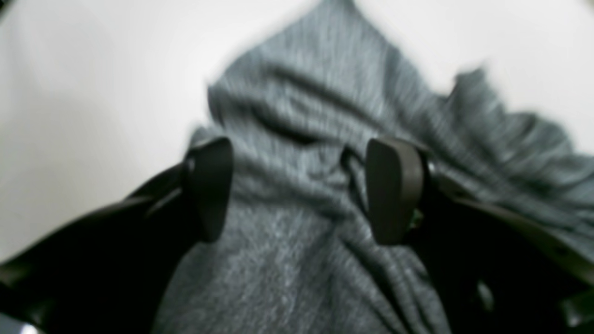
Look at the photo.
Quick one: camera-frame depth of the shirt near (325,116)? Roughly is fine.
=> It's about 20 centimeters away.
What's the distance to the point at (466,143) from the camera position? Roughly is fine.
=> I'd say 20 centimeters.
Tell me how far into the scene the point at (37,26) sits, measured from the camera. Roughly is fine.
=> Roughly 18 centimeters.
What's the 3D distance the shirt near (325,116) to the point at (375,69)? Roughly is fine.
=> I'd say 6 centimeters.
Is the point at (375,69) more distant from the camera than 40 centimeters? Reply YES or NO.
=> NO
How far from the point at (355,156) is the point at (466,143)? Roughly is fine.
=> Approximately 9 centimeters.
